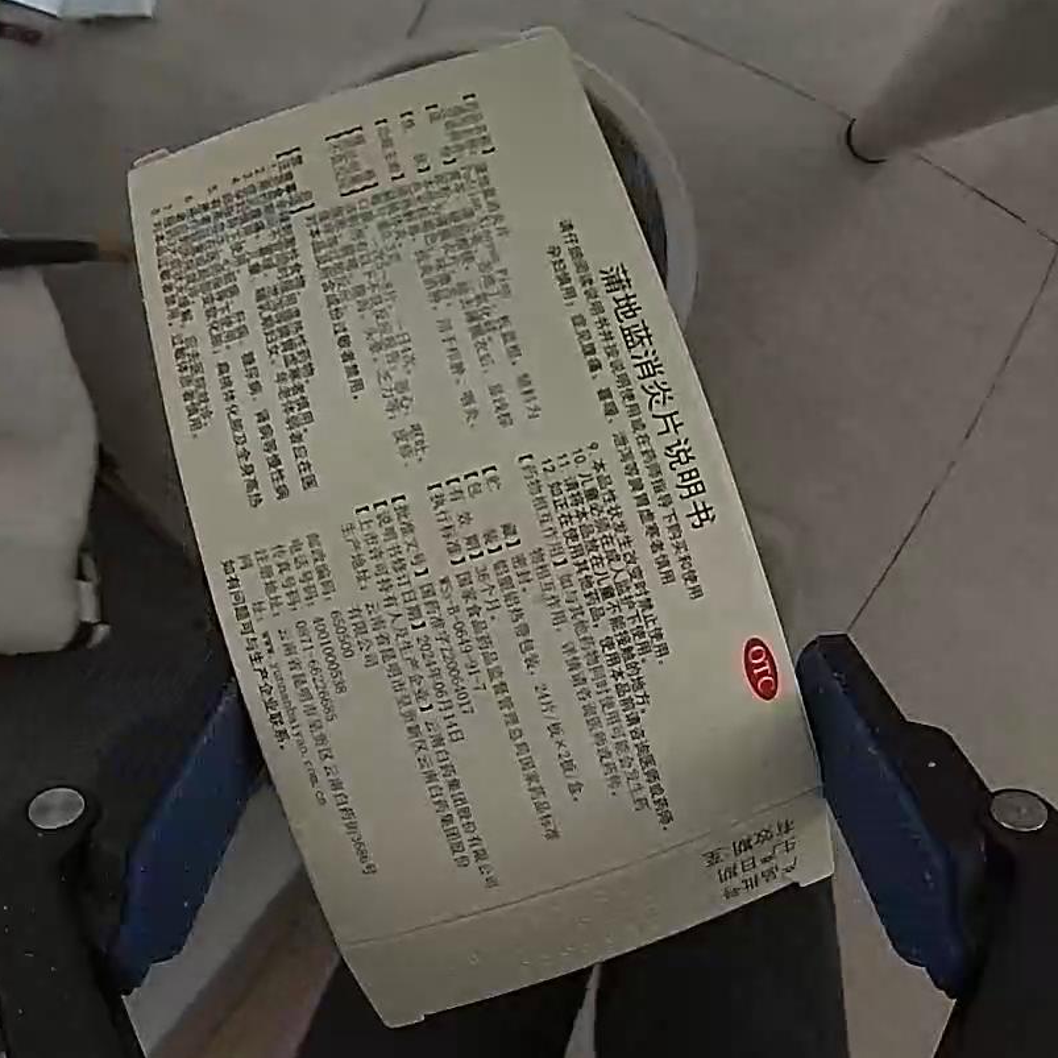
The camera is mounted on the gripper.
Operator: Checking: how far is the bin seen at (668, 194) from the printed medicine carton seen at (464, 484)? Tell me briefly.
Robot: Best guess: 337 millimetres.
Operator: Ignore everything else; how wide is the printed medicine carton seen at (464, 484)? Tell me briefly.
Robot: 74 millimetres, roughly.
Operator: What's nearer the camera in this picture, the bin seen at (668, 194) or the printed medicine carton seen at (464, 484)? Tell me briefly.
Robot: The printed medicine carton, by the look of it.
